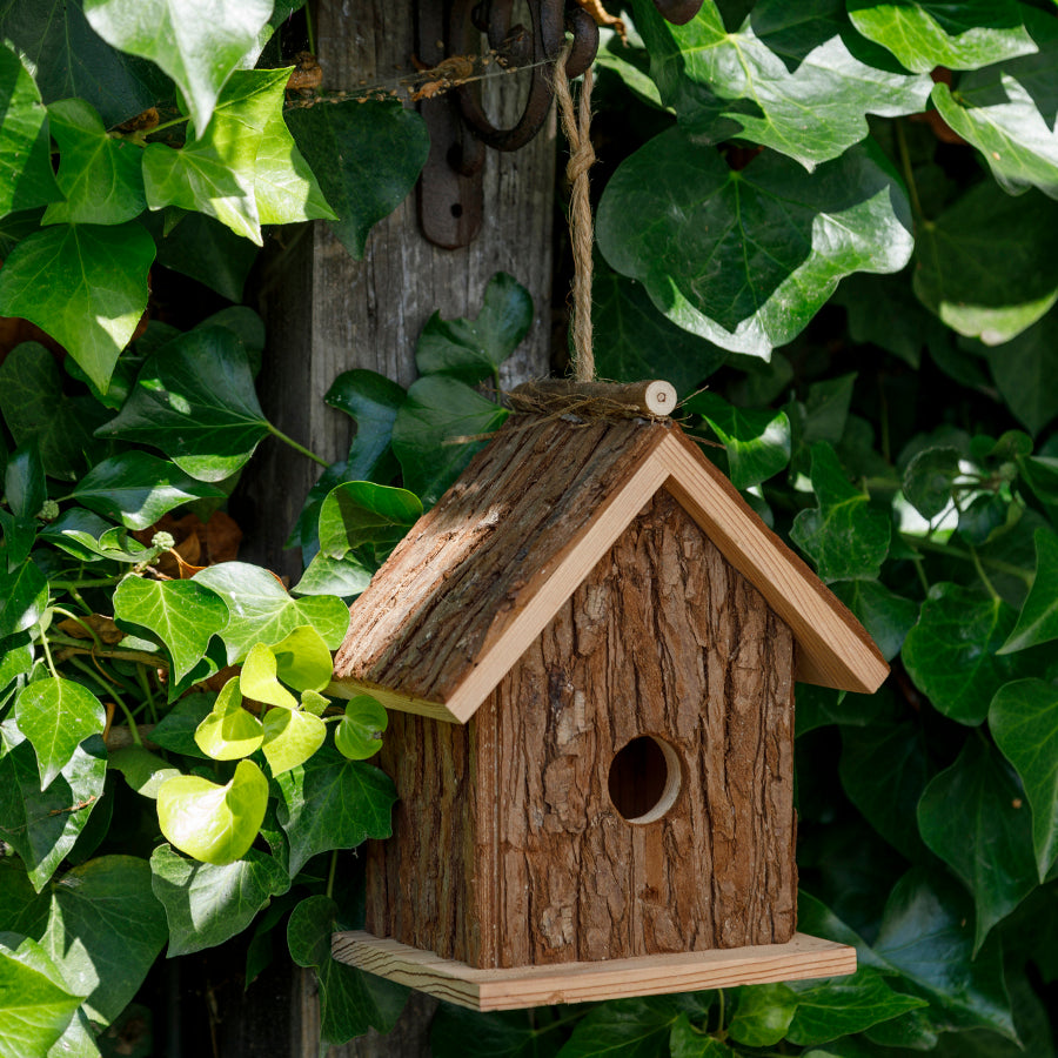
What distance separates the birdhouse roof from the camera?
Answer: The camera is 25.5 inches from the birdhouse roof.
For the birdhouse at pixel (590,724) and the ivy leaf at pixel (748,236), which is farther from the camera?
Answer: The ivy leaf, it's more distant.
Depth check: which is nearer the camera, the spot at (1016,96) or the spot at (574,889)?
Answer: It looks like the spot at (574,889) is nearer.
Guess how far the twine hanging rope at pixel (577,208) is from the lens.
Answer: About 28.4 inches.
